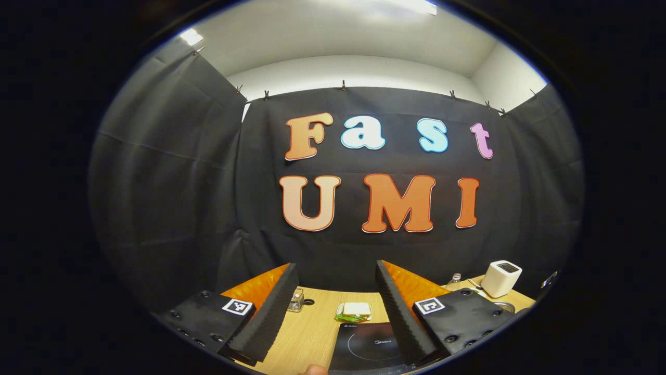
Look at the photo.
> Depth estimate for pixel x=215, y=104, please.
26.2 inches
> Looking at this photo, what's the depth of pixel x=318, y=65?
43.6 inches
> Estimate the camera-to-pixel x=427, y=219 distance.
26.6 inches
